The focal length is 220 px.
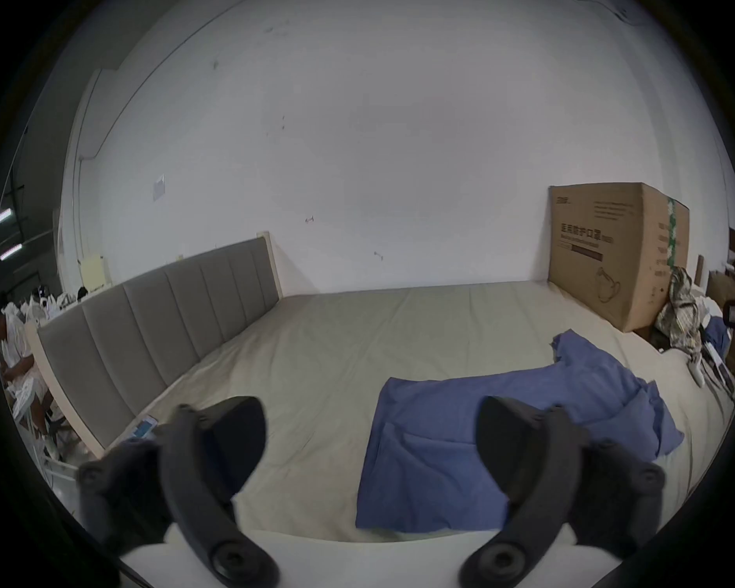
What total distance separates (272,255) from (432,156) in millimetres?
969

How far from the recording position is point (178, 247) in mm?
1297

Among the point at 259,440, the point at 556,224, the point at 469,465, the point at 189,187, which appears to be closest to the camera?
the point at 259,440

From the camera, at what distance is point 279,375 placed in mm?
532

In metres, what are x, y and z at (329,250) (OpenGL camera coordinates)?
(-0.191, 0.221, -1.107)

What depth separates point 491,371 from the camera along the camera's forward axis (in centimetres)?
44.0

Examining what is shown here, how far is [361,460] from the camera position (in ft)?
0.965

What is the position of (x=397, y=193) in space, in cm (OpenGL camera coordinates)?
(13.8, 46.4, -95.2)

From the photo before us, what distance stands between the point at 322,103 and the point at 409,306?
108.3 centimetres

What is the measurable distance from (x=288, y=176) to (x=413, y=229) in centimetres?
69.5

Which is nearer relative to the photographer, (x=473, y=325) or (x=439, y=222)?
(x=473, y=325)

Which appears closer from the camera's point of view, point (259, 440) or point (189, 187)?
point (259, 440)

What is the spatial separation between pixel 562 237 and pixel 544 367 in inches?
30.27

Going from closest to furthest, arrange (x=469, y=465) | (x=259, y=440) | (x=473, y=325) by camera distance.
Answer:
1. (x=259, y=440)
2. (x=469, y=465)
3. (x=473, y=325)

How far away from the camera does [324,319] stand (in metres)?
0.841

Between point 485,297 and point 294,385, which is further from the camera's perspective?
point 485,297

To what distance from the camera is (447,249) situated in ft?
3.277

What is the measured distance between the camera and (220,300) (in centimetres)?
75.8

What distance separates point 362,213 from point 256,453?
1045 mm

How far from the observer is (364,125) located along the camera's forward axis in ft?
2.795

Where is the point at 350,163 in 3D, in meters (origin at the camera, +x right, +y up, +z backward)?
(-0.083, 0.619, -0.935)

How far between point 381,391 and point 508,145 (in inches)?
45.45

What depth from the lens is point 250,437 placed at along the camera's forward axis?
7.3 cm
